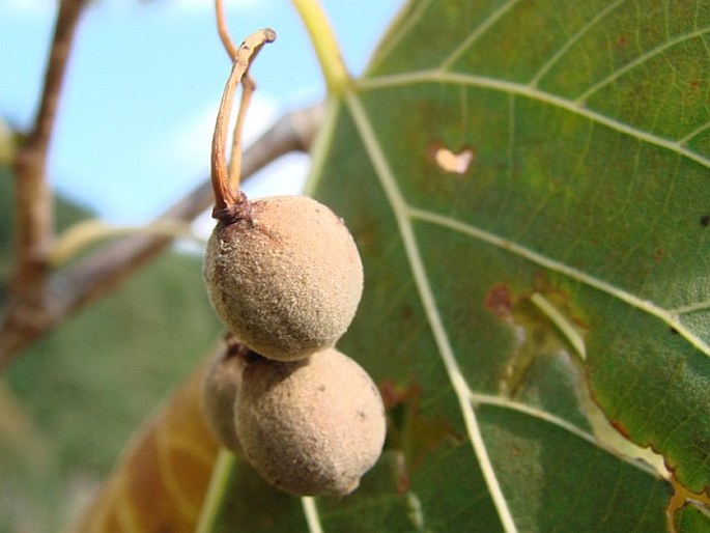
- I want to know how far the surface at <559, 304> is from the camera.
Options: 15.8 cm | 8.7 cm
- 8.7 cm
- dist the fuzzy round fruit at pixel <284, 277> to the cluster of fruit at pixel <286, 335>?
- 0.3 cm
- Does the cluster of fruit at pixel <286, 335> sit beyond the 15 cm mark from the camera?
Options: Yes | No
- No
- the depth at the fuzzy round fruit at pixel <284, 277>?
Options: 20.6 cm | 4.1 cm | 12.1 cm | 7.1 cm
- 7.1 cm
- Looking at this photo, what's the depth of the dried stem tip at pixel <223, 115>?
Options: 3.2 cm | 6.8 cm
- 6.8 cm
- Say the depth of the surface at <613, 73>.
Options: 8.5 cm | 5.7 cm
- 8.5 cm
